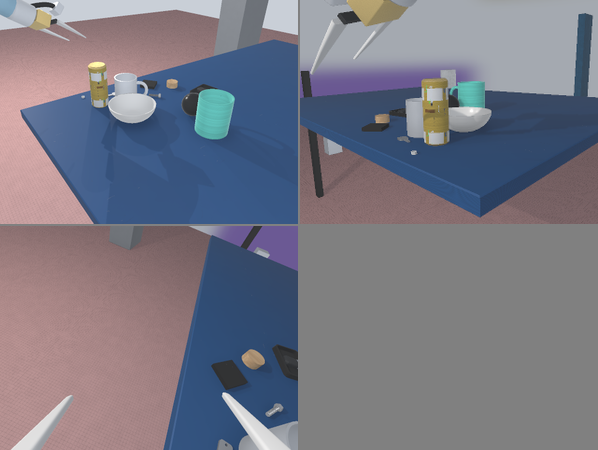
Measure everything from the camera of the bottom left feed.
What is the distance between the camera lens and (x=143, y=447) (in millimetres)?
812

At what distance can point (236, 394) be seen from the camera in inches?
12.34

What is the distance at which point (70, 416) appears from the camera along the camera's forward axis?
81.5cm

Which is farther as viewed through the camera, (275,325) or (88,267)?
(88,267)

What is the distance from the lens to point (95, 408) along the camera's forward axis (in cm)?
86.7

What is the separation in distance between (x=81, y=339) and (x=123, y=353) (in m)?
0.296

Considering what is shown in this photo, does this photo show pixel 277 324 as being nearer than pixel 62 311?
Yes

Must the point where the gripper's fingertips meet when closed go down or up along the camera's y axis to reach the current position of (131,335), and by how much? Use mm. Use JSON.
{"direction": "up", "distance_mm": 53}

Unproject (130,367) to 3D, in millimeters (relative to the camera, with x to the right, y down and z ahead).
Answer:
(-119, 190, 1078)

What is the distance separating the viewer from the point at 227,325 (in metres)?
0.452

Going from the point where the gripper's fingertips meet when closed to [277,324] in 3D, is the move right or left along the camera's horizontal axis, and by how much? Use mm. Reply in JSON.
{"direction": "right", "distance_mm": 406}

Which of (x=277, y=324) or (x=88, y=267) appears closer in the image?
(x=277, y=324)

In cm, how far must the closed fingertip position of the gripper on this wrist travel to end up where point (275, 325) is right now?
59.4

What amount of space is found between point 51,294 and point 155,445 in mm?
1275

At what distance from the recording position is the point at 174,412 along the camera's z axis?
10.63 inches

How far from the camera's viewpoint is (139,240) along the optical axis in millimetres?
2430

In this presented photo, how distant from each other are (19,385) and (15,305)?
620 millimetres

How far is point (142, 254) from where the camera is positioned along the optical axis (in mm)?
2204

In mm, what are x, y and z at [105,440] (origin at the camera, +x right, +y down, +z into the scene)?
(-206, 485, 791)

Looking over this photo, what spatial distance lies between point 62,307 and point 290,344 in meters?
1.329

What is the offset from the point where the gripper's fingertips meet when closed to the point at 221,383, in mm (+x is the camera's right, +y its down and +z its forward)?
(140, 54, 227)

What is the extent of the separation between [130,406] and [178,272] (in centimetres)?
180.8

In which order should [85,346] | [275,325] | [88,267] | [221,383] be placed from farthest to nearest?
[88,267] → [85,346] → [275,325] → [221,383]

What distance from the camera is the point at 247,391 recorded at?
1.064ft

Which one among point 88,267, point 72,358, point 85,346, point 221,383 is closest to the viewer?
point 221,383

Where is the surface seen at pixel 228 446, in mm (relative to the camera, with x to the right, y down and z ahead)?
(118, 159, 246)

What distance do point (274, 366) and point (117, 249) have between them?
7.277 feet
